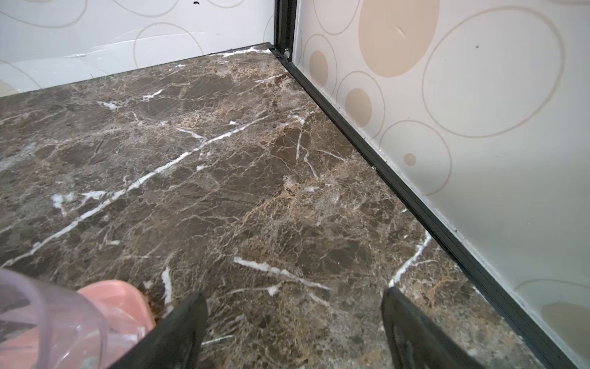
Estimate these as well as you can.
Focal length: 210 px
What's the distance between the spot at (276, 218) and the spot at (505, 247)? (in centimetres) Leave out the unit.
25.7
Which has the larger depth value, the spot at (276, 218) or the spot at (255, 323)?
spot at (276, 218)
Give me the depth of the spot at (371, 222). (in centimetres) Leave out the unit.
21.1
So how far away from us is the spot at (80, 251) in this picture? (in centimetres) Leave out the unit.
17.1
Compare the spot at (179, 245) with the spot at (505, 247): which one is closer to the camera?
spot at (179, 245)
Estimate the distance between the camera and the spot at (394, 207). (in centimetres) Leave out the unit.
22.2
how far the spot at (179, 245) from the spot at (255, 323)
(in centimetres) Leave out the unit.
9.0
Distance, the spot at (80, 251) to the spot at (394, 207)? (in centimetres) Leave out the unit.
29.0
